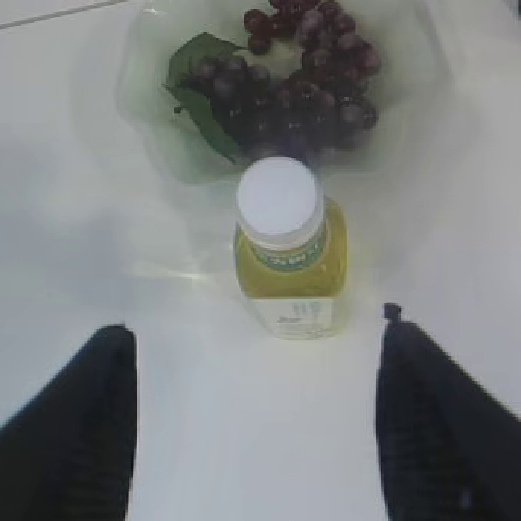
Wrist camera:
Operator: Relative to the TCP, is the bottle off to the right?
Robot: Yes.
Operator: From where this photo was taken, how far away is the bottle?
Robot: About 34 cm.
